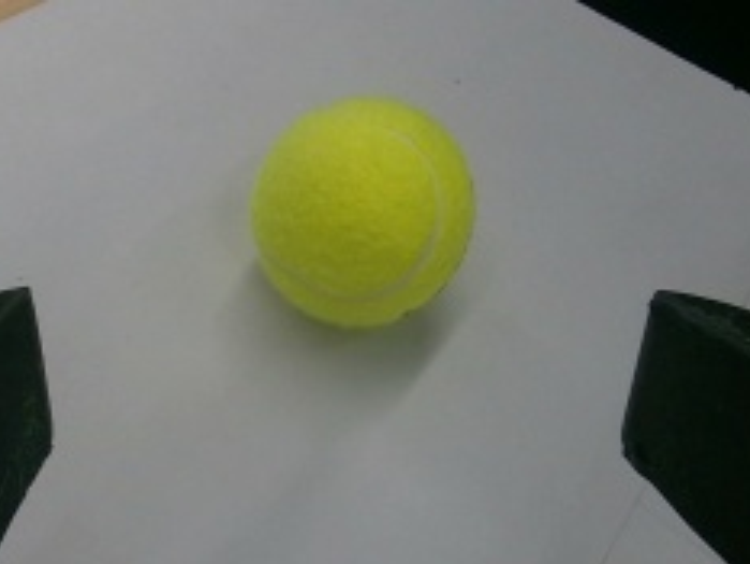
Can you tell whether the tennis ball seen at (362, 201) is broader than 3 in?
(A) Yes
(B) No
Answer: (B) No
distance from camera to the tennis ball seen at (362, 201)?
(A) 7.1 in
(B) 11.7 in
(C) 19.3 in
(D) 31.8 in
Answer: (A) 7.1 in
